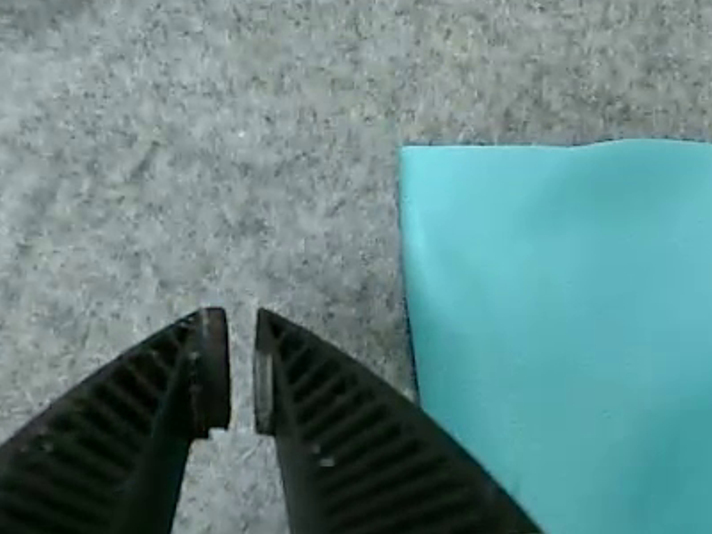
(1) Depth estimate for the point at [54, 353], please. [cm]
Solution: 16.5 cm.
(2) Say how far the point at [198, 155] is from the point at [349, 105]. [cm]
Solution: 3.7 cm.
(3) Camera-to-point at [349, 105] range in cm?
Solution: 18.5 cm.
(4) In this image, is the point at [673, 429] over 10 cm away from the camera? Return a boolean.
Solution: True
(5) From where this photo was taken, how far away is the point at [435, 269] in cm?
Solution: 18.3 cm.
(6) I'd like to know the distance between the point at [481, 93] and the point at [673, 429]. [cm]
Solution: 8.5 cm.
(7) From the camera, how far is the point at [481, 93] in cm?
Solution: 19.2 cm.
